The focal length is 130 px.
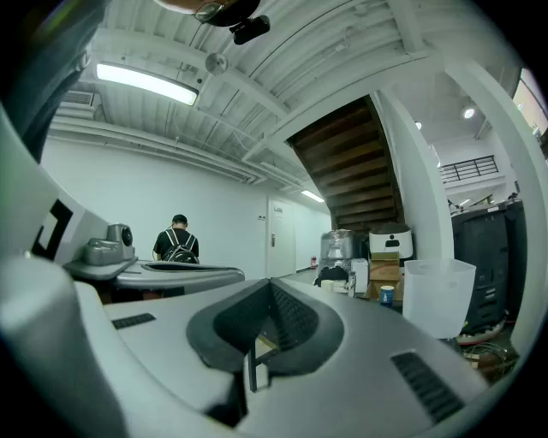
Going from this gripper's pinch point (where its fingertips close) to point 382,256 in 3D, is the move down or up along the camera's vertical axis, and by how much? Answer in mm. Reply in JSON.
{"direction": "down", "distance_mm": 398}

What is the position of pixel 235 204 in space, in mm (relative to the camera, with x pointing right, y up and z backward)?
(-741, 243, -2609)

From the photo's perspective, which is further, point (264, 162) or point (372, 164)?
point (264, 162)

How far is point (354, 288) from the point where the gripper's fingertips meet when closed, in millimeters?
814

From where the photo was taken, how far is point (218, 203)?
92.70 inches

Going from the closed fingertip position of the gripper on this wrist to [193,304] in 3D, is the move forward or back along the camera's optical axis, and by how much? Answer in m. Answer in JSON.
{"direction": "back", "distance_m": 0.045}

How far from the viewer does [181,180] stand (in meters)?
1.920

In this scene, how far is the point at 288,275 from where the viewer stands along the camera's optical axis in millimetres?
3346

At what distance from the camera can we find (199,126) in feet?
5.258

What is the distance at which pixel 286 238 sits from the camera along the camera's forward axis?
3.482 metres

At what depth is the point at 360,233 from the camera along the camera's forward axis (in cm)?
240.5

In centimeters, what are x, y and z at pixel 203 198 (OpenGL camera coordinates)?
(-123.1, 31.9, -216.1)

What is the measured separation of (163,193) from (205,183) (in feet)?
2.438

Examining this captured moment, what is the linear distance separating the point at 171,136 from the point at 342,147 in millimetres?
2773

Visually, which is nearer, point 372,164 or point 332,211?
point 372,164

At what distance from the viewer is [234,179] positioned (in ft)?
8.688

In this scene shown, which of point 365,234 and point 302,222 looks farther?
point 302,222

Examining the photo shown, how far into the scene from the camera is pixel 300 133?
69.65 inches

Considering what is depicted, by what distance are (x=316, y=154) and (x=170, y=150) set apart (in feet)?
7.350

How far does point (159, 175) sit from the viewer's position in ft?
5.459

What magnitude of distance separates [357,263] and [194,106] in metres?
2.513

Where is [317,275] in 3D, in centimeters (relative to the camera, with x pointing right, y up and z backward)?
(122.6, -162.7, -320.5)

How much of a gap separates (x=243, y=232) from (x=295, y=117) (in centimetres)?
219.2

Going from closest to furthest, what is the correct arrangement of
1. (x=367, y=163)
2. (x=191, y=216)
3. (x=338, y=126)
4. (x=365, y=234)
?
1. (x=338, y=126)
2. (x=367, y=163)
3. (x=191, y=216)
4. (x=365, y=234)

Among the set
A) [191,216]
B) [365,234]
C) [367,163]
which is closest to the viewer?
[367,163]

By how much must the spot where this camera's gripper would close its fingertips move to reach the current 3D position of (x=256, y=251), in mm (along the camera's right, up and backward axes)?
(-331, -744, -2667)

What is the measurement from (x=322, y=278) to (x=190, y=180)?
2519mm
